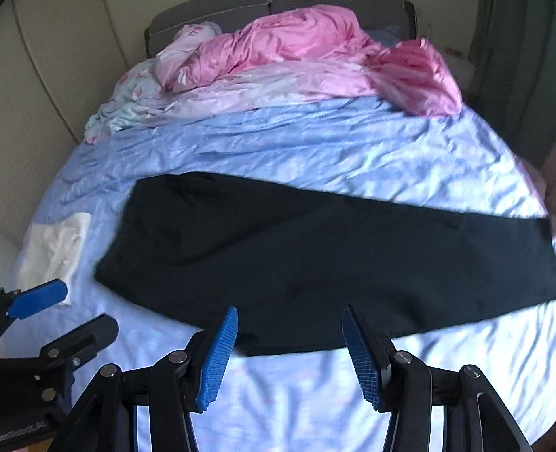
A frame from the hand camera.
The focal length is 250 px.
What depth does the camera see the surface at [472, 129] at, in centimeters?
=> 53.0 cm.
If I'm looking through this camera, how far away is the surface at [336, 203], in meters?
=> 0.431 m.
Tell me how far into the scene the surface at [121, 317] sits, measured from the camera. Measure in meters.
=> 0.373 m.
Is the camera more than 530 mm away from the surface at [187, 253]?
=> No.
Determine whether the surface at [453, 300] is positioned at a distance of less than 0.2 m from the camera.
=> No.
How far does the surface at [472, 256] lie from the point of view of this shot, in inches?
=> 13.3 in.
